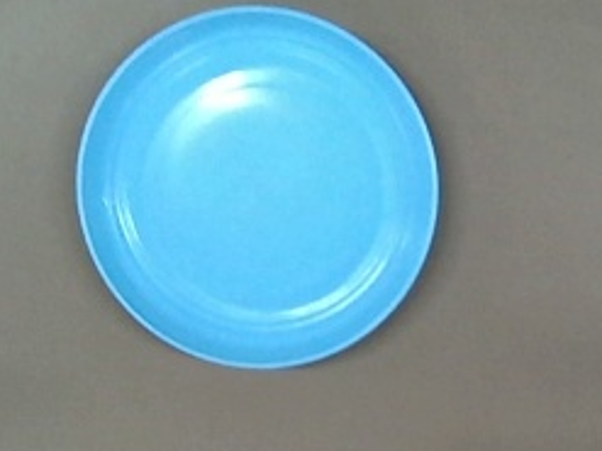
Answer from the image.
What is the distance between the camera and the blue plate, in cm? Digits only. -> 53.0
Hey, how wide's the blue plate, in cm? Digits only. -> 19.8
